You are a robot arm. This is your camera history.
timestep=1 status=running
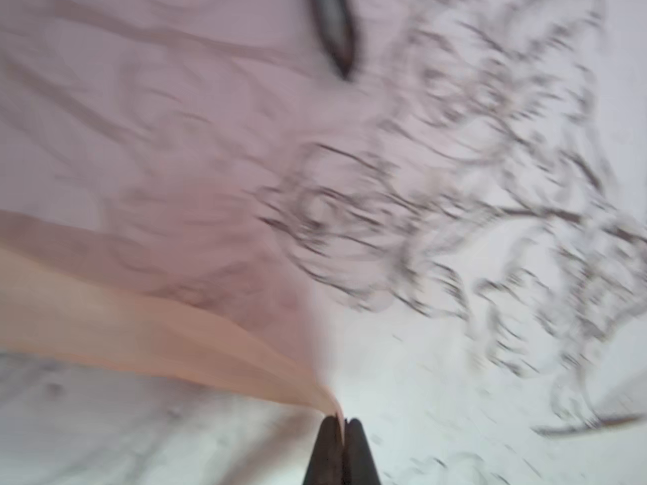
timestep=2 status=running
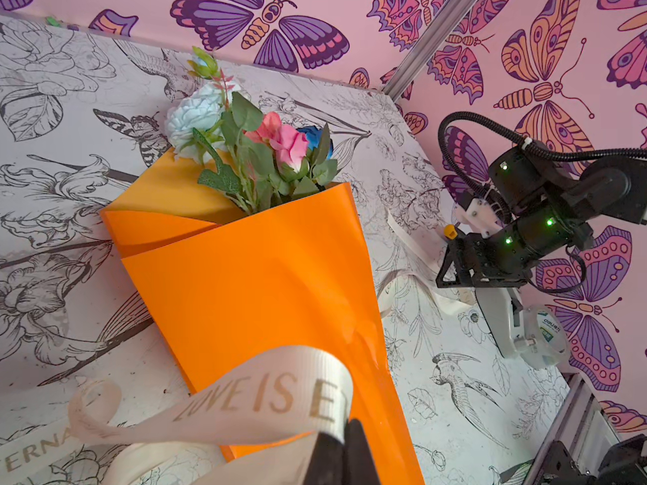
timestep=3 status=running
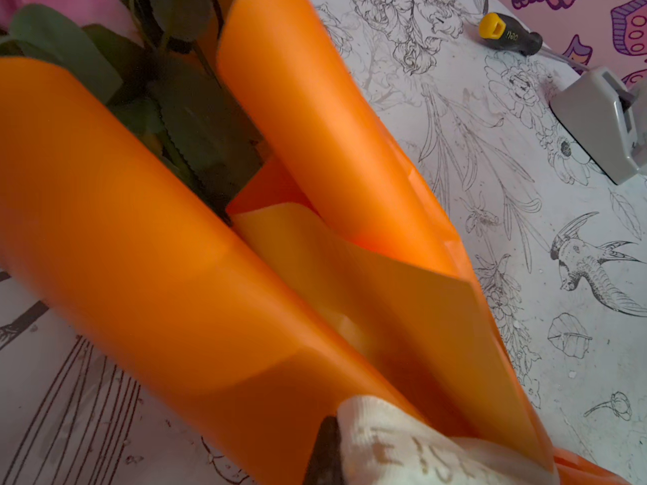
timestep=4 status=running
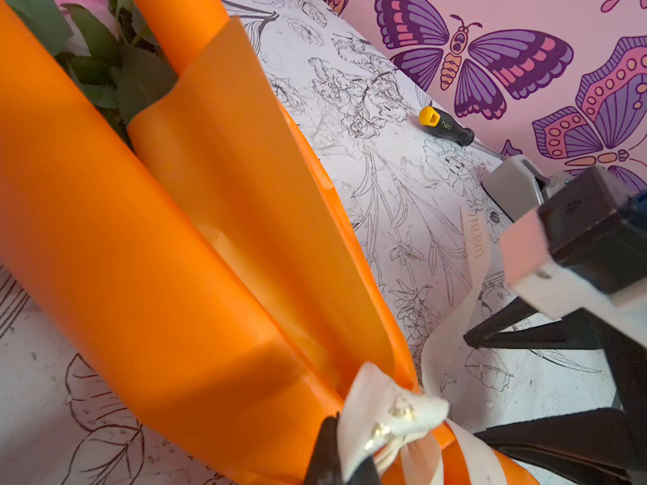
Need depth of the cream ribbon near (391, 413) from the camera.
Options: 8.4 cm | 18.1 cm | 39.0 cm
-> 8.4 cm
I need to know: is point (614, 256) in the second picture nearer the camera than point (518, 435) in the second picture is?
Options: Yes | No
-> No
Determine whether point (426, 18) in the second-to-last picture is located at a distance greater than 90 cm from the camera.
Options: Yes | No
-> No
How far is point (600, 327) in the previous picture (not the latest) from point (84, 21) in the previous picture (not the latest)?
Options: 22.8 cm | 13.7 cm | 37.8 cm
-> 37.8 cm
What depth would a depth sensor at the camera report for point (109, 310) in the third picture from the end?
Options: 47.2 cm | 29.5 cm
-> 29.5 cm
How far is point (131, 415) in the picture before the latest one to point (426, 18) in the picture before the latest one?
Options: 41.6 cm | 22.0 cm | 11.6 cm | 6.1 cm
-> 41.6 cm
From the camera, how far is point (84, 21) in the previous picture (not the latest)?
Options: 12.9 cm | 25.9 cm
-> 12.9 cm
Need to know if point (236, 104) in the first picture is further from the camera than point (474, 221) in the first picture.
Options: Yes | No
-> No
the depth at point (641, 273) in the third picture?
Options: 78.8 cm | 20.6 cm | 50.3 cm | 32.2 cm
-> 32.2 cm
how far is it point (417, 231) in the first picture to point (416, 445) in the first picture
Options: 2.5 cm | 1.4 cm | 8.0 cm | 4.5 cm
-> 8.0 cm
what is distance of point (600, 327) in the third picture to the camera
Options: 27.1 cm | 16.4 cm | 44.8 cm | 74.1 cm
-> 27.1 cm
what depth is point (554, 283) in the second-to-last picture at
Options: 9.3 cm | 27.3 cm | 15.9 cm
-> 27.3 cm
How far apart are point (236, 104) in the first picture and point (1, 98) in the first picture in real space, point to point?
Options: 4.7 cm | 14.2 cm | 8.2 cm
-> 4.7 cm
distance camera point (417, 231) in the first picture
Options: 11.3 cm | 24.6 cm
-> 11.3 cm
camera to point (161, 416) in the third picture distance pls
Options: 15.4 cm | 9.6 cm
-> 15.4 cm
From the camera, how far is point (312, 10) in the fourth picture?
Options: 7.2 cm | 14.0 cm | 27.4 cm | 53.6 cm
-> 53.6 cm
